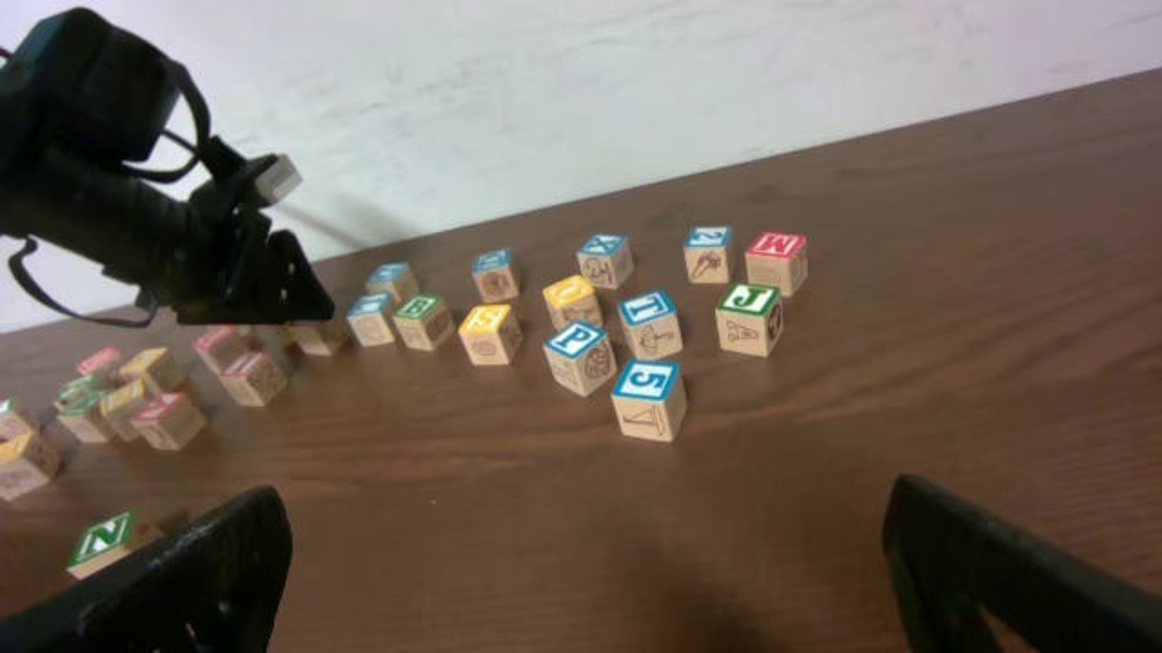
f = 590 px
What camera-frame translation would place the red-rimmed cube at (171, 419) exactly where the block at (650, 389) is (left/right, up/down, forward/back)?
(a) left 12.8 in, up 1.4 in, back 4.4 in (b) left 12.8 in, down 1.4 in, back 4.4 in (c) right 12.8 in, down 1.4 in, back 4.4 in (d) right 12.8 in, up 1.4 in, back 4.4 in
(d)
Is the block at (650, 389) wider than a width of 0.8 in?
(a) No (b) Yes
(b)
